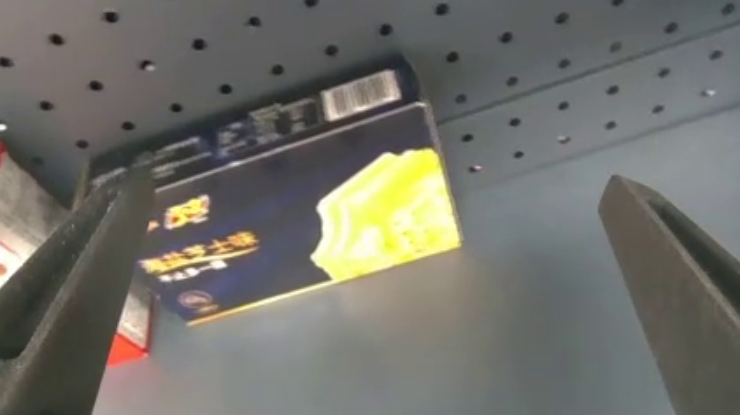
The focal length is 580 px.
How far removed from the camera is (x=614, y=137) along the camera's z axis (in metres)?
0.331

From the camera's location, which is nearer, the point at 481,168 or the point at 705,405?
the point at 705,405

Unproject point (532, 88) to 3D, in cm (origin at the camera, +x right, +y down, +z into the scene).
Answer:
(8.0, -5.9, 29.5)

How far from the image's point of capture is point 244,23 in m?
0.239

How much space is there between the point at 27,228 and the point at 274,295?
0.421 feet

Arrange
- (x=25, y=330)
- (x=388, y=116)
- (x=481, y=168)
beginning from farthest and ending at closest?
(x=481, y=168) > (x=388, y=116) > (x=25, y=330)

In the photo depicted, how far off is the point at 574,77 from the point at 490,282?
0.362 feet

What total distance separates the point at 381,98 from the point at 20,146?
0.545 ft

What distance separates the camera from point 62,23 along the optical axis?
22.1cm

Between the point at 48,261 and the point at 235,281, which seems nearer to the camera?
the point at 48,261

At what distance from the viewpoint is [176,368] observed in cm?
31.2

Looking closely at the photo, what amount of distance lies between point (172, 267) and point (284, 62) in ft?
0.382

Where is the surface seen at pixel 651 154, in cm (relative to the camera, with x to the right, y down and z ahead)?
(15.3, -2.8, 32.6)

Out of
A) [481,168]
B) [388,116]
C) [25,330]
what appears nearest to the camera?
[25,330]

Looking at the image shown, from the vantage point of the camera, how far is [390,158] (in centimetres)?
25.6

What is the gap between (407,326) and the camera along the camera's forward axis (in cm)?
29.5

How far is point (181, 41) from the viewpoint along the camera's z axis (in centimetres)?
23.8

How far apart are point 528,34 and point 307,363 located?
19.2cm

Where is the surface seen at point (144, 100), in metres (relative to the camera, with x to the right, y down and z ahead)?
(-0.101, -0.048, 0.254)

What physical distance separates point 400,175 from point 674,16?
148 mm

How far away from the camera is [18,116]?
0.244 m

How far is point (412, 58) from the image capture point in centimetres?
26.9

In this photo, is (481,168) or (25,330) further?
(481,168)
